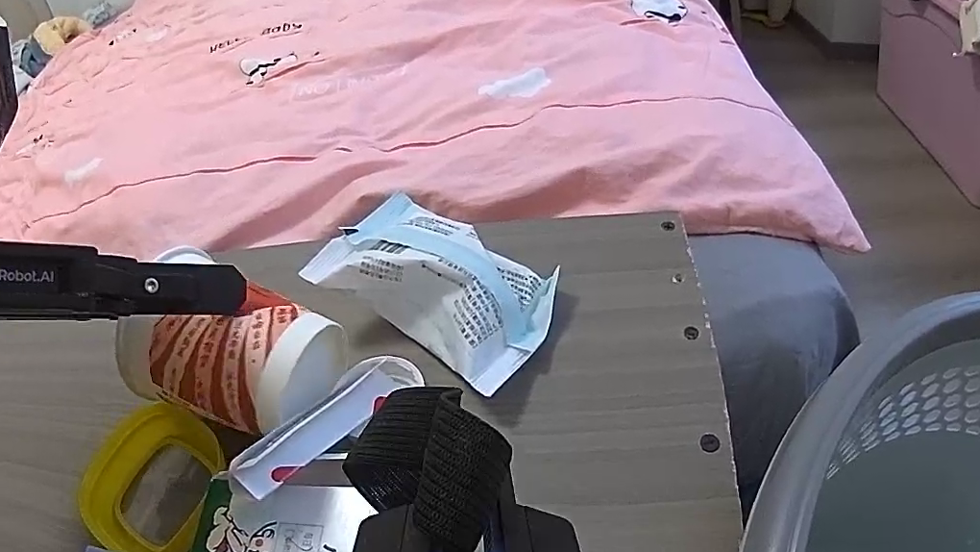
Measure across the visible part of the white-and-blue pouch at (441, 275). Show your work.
Physical size ≈ 5.6 cm
Endpoints: (403, 333), (472, 228)
Apparent size = √((472 - 403)² + (333 - 228)²) = 126 px
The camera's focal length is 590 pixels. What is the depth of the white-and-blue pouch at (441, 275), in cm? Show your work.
Distance = focal length · physical size / apparent size = 590 · 5.6 / 126 = 26.2 cm
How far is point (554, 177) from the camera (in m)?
0.47
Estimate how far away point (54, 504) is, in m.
0.24
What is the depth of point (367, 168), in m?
0.54
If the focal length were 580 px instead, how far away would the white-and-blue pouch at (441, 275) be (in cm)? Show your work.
Distance = focal length · physical size / apparent size = 580 · 5.6 / 126 = 25.8 cm
